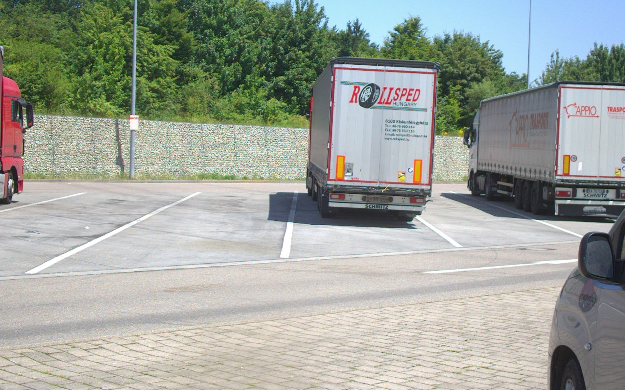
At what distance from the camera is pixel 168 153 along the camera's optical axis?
4995cm

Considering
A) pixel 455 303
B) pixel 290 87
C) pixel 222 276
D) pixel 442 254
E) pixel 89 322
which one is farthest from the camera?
pixel 290 87

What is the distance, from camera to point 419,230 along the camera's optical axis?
2630 centimetres

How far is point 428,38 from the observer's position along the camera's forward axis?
70.0 m

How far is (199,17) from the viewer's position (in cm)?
5780

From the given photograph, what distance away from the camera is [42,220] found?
24.4 meters

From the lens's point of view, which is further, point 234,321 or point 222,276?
point 222,276

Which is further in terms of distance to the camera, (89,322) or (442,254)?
(442,254)

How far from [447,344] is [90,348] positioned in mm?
2861

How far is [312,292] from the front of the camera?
1346cm

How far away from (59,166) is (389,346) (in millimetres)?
38723

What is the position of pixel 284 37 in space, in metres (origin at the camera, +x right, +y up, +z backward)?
(-1.39, 8.29, -60.58)

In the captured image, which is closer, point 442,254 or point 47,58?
point 442,254

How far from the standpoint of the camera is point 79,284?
561 inches

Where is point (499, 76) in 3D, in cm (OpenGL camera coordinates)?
(1217, 735, -7182)

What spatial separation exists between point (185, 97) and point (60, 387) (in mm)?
48782

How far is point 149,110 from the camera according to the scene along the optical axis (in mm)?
52114

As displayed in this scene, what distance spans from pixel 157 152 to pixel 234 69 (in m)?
8.81

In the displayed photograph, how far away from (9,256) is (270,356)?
10137 millimetres

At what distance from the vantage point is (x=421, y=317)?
1045 cm

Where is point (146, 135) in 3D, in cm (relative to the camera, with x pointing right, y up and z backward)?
(-721, 243, -4918)

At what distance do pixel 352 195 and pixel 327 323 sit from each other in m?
17.2

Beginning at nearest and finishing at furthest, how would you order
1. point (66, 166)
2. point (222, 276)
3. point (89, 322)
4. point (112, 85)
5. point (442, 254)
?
1. point (89, 322)
2. point (222, 276)
3. point (442, 254)
4. point (66, 166)
5. point (112, 85)
